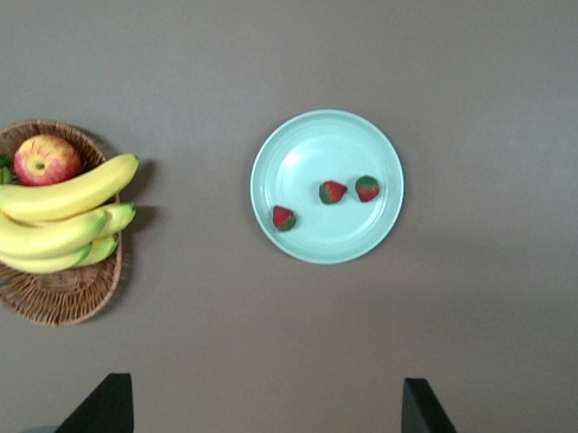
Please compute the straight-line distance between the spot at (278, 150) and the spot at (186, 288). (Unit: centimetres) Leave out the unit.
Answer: 23.4
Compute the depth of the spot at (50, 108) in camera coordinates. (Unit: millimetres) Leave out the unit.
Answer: 637
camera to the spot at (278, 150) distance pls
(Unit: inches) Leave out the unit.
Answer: 24.2
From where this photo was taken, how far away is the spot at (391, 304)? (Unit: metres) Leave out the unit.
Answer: 0.636
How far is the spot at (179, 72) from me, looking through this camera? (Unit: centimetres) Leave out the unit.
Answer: 62.2
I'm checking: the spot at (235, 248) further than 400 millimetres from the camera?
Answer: Yes
